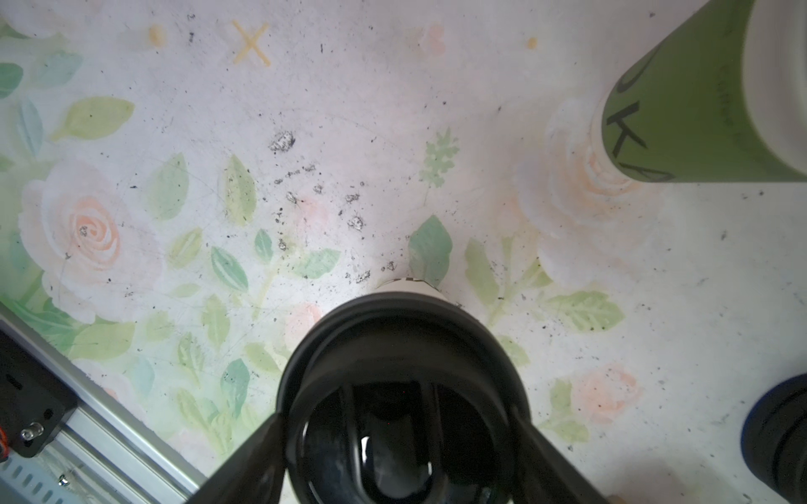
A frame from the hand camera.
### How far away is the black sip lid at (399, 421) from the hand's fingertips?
0.011 m

